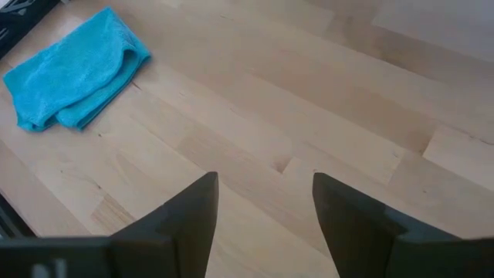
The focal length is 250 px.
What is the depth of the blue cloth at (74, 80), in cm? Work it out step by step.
Actual span ~ 22.9 cm
Endpoints: (17, 118), (138, 39)
Span in pixels = sqrt((138 - 17)**2 + (118 - 39)**2) = 145 px
Depth = focal length * actual span / span in pixels = 250 * 22.9 / 145 = 39.5 cm
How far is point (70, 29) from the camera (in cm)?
45.6
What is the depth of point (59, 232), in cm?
31.6
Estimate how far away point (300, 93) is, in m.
0.317
